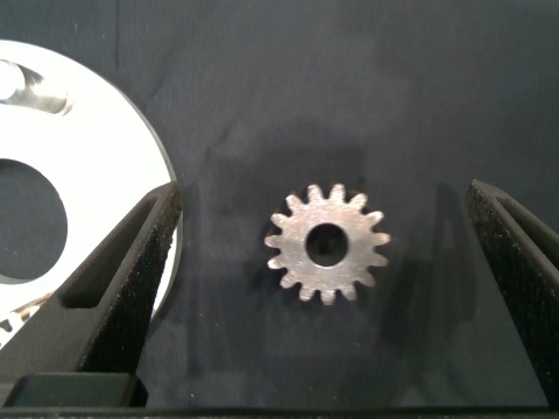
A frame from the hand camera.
Operator: the depth at point (6,94)?
Robot: About 11.7 cm.
Operator: the depth at point (93,23)?
Robot: About 14.7 cm.
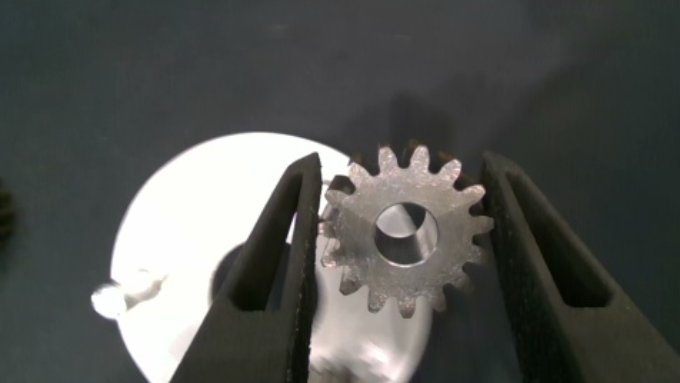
Operator: the depth at point (60,109)?
Robot: About 21.2 cm.
Operator: the depth at point (569,205)?
Robot: About 18.8 cm.
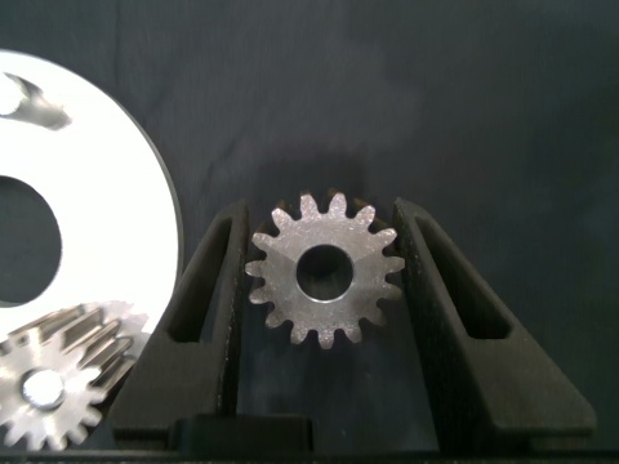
Operator: the depth at point (381,172)?
Robot: About 15.8 cm.
Operator: the depth at point (494,248)?
Robot: About 16.2 cm.
